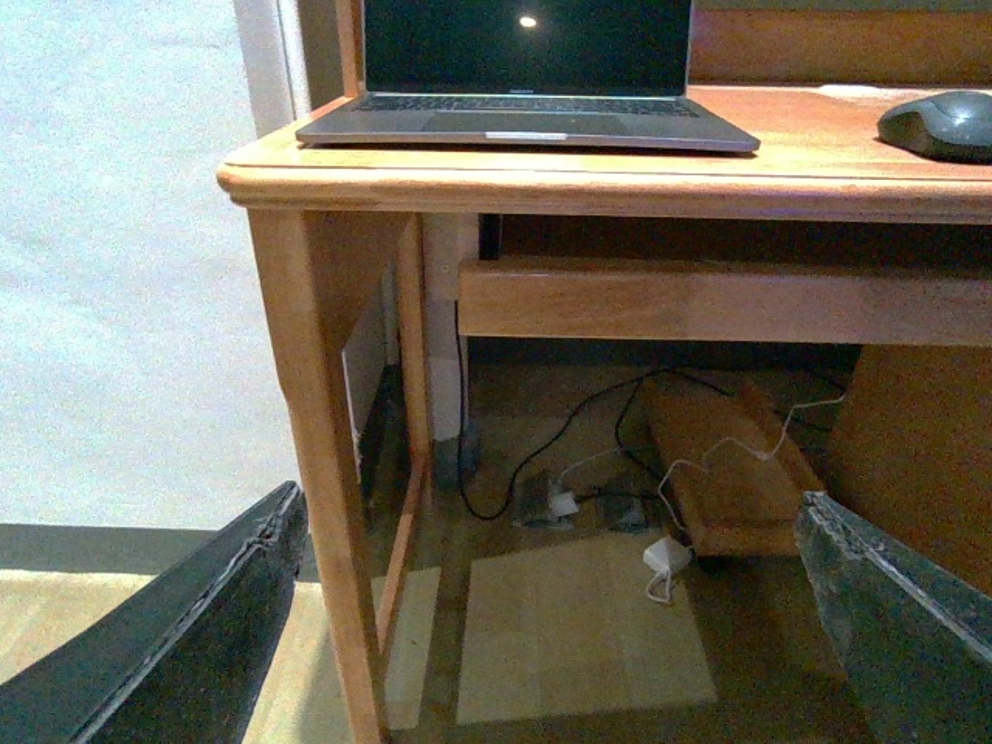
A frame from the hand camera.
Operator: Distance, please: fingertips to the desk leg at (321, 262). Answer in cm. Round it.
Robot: 36 cm.
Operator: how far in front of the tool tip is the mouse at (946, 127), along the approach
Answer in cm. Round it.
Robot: 34 cm.
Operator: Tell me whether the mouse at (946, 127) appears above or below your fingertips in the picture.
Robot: Above.
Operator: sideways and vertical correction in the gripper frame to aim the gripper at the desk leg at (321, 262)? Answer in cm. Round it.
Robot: 13 cm left / 7 cm down.
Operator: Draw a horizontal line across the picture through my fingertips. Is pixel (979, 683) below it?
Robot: Yes.
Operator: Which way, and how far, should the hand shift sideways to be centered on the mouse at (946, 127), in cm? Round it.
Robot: 28 cm right.
